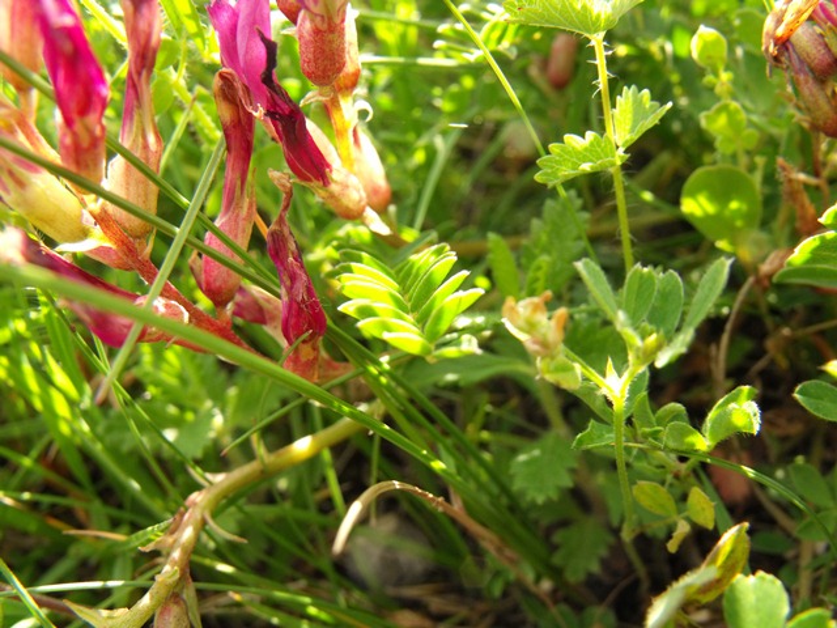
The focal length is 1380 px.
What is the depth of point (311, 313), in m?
0.135
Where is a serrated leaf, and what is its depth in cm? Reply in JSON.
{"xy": [578, 158], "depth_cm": 13.5}
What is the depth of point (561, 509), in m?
0.169
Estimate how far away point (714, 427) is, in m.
0.126
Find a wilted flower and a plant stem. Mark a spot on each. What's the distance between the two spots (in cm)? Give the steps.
Wilted flower: at (233, 190), depth: about 13.9 cm
Plant stem: at (616, 169), depth: about 13.7 cm
Offset across the image: about 3.8 cm
Depth offset = 13.9 - 13.7 = 0.2 cm
Straight-line distance = sqrt(offset across the image^2 + depth offset^2) = sqrt(3.8^2 + 0.2^2) = 3.8 cm
